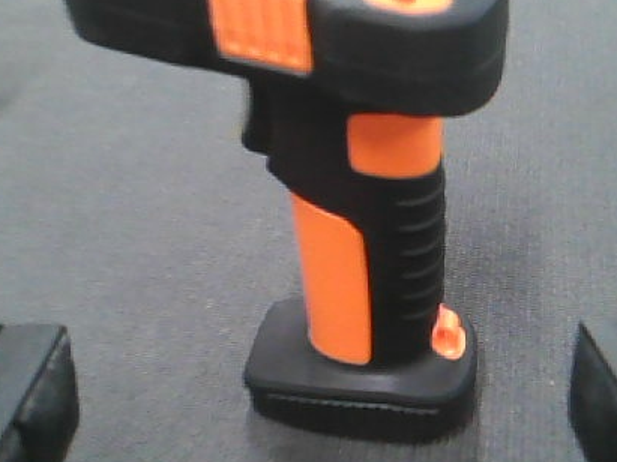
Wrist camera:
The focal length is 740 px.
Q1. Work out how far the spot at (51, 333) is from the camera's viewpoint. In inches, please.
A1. 4.0 inches

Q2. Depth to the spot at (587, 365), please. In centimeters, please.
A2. 10.2 centimeters

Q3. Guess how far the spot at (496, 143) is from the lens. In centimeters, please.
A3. 37.6 centimeters

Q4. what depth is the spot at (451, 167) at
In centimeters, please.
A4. 36.5 centimeters

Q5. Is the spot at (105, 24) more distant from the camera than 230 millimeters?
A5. no

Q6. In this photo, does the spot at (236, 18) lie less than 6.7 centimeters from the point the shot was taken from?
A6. no

